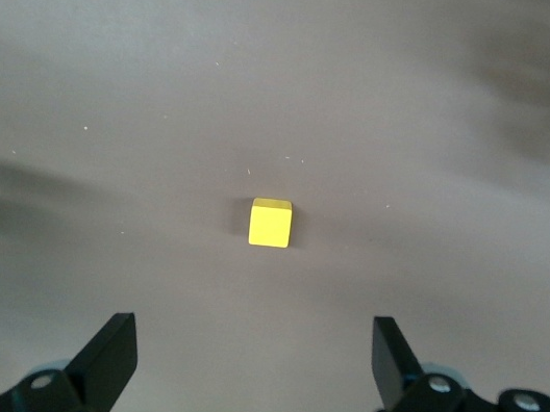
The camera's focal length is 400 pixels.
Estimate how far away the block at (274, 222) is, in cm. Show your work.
Physical size ~ 5.2 cm
Edge pixels: (249, 220), (290, 224)
Size in the image = sqrt((290 - 249)**2 + (224 - 220)**2) = 41 px
Distance = focal length * physical size / size in the image = 400 * 5.2 / 41 = 50.7 cm
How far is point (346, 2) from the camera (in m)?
0.499
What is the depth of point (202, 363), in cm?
59.1
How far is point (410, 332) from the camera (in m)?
0.585
